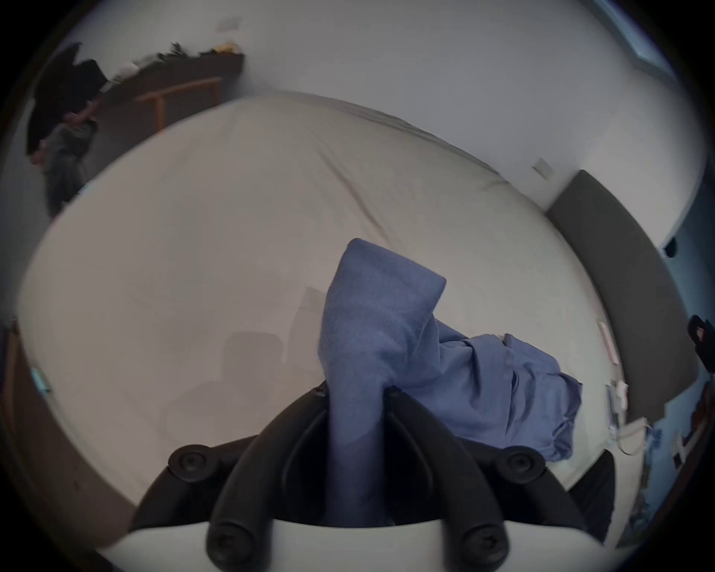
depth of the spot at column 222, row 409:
12.6 cm
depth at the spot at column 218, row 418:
12.1 cm
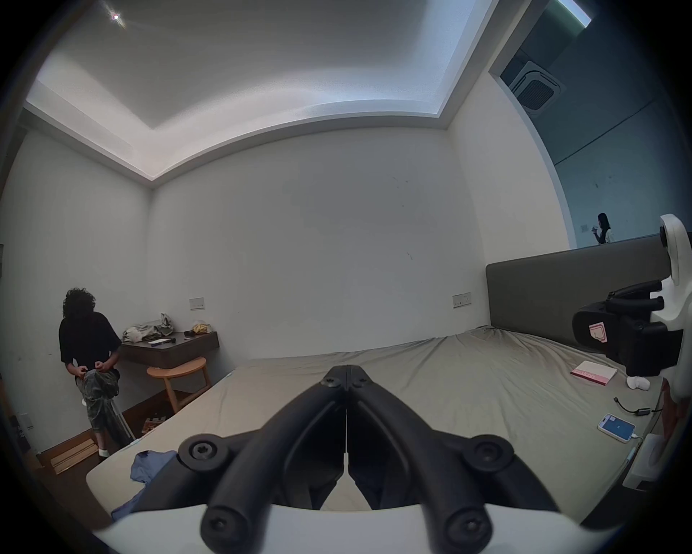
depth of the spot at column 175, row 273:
148.3 cm
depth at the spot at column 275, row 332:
145.6 cm
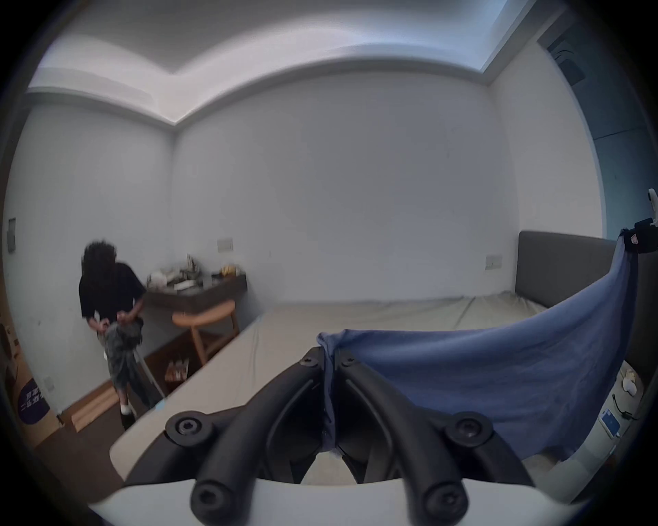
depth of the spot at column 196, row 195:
150.1 cm
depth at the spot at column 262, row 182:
137.4 cm
